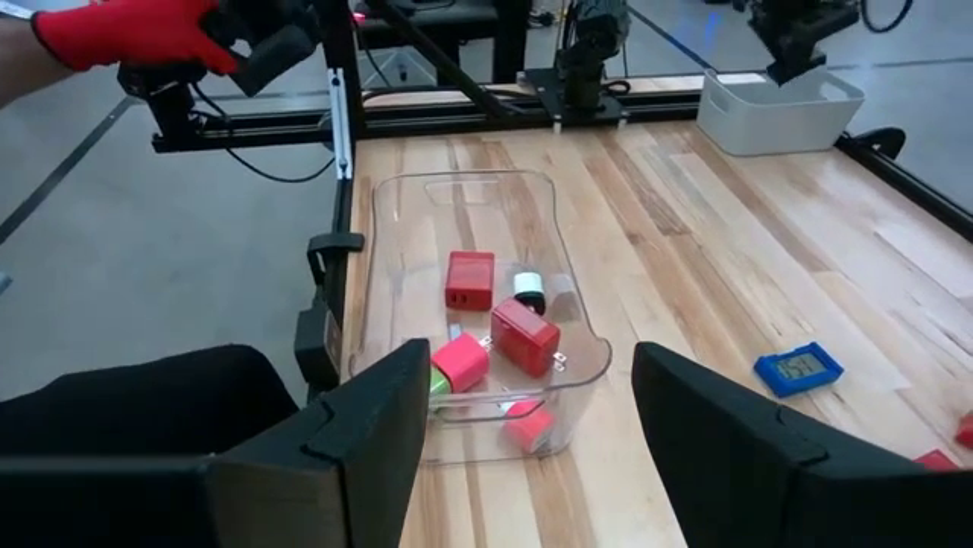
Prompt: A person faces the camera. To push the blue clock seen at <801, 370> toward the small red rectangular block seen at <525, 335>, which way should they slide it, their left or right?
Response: right

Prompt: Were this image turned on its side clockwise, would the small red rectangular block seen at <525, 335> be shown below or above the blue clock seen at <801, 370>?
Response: above

